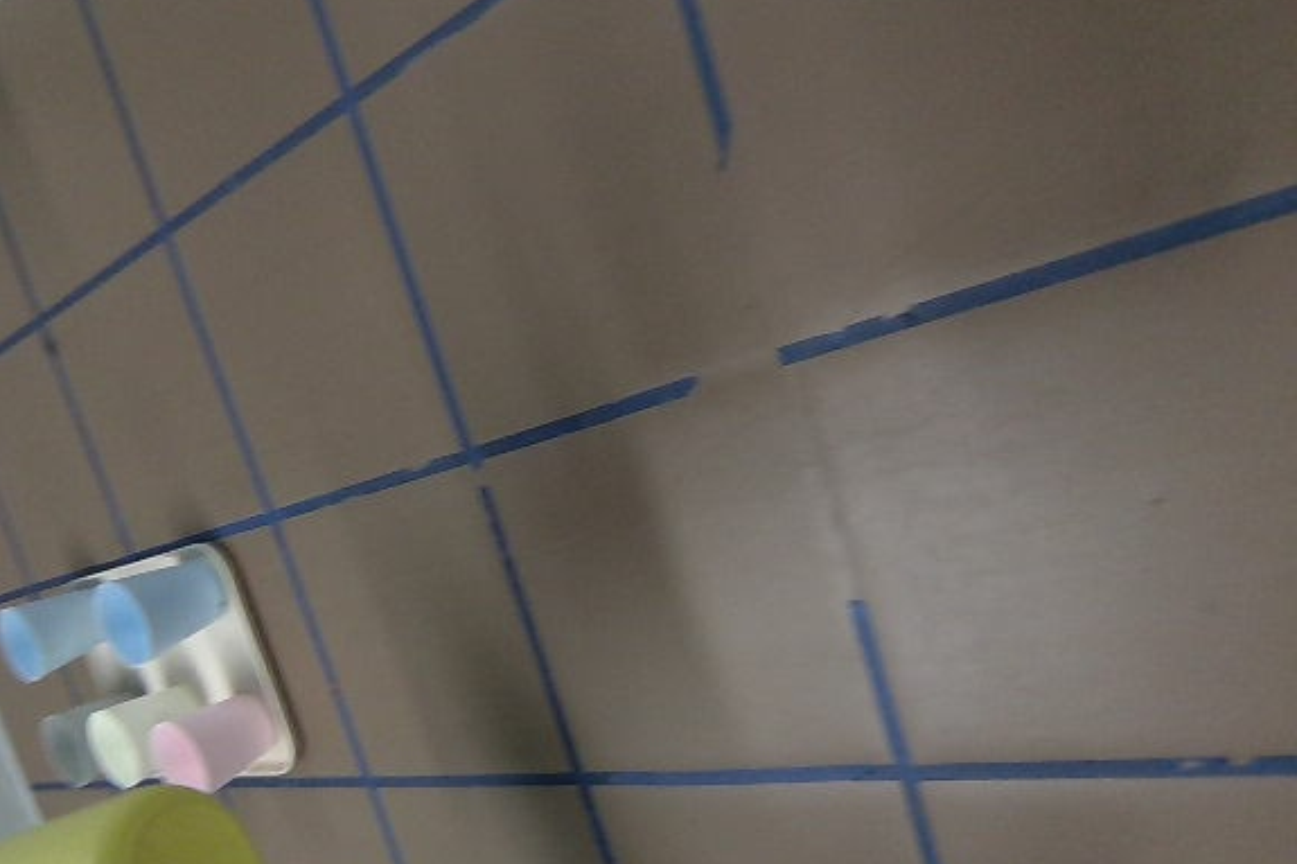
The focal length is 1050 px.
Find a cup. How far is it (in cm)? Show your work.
Position in the image: (201, 750)
Endpoints: (201, 708), (228, 782)
Apparent size = √((228 - 201)² + (782 - 708)²) = 79 px
Real size ≈ 6.8 cm
Distance from the camera = focal length · real size / apparent size = 1050 · 6.8 / 79 = 90.4 cm
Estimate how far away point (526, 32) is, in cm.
56.8
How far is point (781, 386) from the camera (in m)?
0.552
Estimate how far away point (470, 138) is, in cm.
61.5
